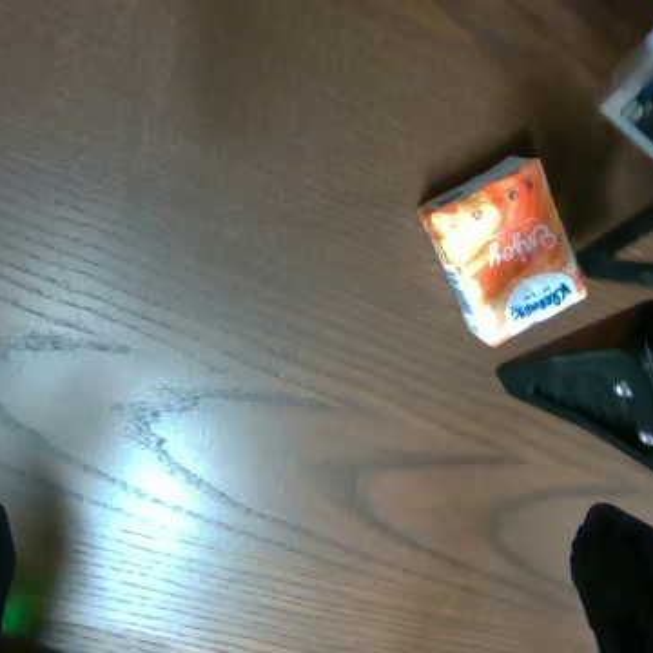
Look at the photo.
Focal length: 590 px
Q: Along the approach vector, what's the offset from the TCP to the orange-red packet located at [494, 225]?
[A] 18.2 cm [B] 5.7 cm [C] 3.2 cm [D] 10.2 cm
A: A
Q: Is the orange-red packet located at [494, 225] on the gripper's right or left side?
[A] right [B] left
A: A
